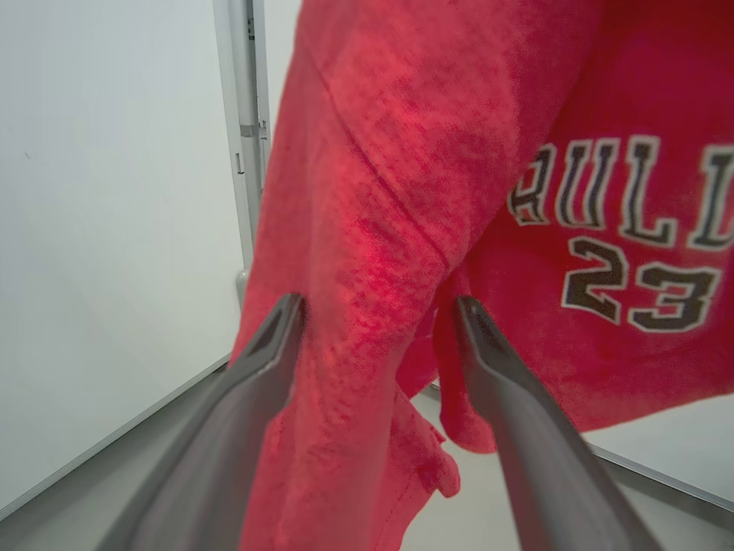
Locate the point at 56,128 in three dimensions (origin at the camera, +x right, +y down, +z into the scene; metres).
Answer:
(-0.347, -0.164, 0.403)

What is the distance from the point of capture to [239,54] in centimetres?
59.1

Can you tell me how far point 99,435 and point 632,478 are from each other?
869 mm

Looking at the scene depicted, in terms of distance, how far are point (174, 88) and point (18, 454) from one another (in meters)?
0.532

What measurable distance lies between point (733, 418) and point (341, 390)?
2.172ft

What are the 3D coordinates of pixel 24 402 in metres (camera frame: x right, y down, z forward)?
(-0.438, 0.163, 0.461)

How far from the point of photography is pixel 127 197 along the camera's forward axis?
1.621 feet

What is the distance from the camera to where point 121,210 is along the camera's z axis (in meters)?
0.494

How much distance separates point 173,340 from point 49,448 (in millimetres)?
216

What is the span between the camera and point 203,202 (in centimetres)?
59.8

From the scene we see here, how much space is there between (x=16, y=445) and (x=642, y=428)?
0.884 metres

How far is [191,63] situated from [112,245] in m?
0.272

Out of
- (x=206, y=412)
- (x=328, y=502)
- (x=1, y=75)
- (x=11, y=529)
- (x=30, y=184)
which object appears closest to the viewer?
(x=206, y=412)

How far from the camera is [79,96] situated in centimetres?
41.1

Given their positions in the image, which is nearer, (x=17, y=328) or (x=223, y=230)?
(x=17, y=328)

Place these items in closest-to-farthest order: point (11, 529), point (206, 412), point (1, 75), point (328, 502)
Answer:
point (206, 412), point (328, 502), point (1, 75), point (11, 529)

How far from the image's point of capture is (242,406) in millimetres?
72

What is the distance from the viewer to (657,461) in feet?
1.872

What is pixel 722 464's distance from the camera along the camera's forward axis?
1.712ft

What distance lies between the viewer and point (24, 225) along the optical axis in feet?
1.336

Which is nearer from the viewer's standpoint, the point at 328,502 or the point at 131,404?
the point at 328,502

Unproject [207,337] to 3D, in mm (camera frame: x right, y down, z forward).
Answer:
(-296, 116, 695)

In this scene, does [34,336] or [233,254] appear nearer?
[34,336]
